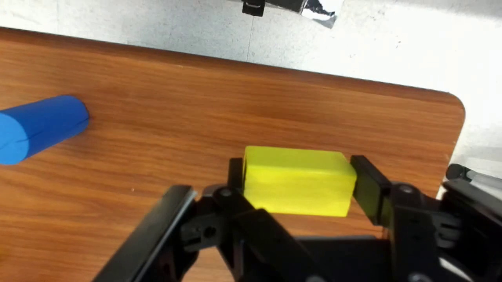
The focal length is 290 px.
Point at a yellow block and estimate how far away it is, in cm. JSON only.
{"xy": [299, 180], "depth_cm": 15.2}
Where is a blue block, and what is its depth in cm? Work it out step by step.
Pixel: (40, 122)
Endpoints: (35, 102), (46, 148)
Apparent size = √((46 - 35)² + (148 - 102)²) = 47 px
True size ≈ 2.9 cm
Depth = focal length × true size / apparent size = 290 × 2.9 / 47 = 17.9 cm
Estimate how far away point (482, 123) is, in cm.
98.4
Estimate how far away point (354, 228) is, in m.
0.24
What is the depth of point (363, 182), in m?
0.15
